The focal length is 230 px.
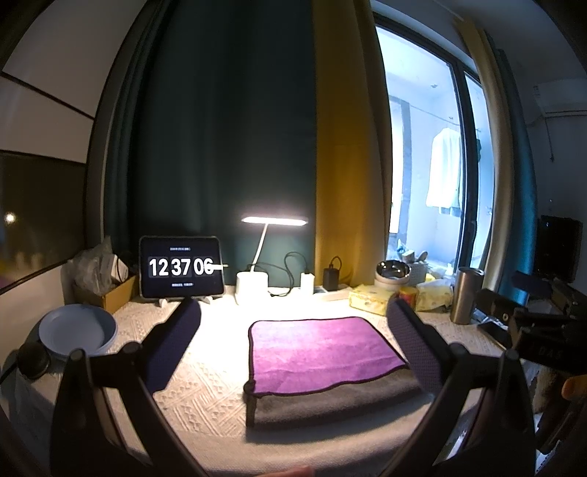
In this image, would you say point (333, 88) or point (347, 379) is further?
point (333, 88)

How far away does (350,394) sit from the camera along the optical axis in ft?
0.862

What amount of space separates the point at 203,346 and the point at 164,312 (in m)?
0.177

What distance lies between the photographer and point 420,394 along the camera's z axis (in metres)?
0.259

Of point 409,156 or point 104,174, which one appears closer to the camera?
point 104,174

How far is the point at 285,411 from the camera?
23.7 cm

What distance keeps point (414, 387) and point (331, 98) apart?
2.583ft

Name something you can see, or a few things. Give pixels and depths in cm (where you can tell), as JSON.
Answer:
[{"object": "white desk lamp", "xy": [273, 221], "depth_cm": 52.4}, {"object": "folded towel", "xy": [323, 352], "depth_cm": 40.3}, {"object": "brushed-steel cylindrical tumbler", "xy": [467, 295], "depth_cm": 44.7}, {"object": "yellow-patterned tissue pack", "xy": [371, 299], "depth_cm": 58.2}, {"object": "black-framed tablet clock", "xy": [182, 267], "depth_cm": 58.0}, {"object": "shallow pale-blue round bowl", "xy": [78, 332]}]

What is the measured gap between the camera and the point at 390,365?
1.137 feet

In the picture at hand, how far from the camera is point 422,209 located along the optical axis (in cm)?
234.1

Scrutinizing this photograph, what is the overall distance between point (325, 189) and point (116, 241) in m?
0.692

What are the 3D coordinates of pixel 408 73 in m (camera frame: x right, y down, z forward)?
(1.441, -2.015, 1.943)

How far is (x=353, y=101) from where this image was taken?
24.12 inches

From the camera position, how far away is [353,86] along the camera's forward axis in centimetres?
59.6

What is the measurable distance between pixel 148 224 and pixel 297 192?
481 millimetres

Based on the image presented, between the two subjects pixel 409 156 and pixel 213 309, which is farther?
pixel 409 156

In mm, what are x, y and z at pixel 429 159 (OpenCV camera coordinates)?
(1509, -854, 2030)

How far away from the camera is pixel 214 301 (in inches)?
23.48
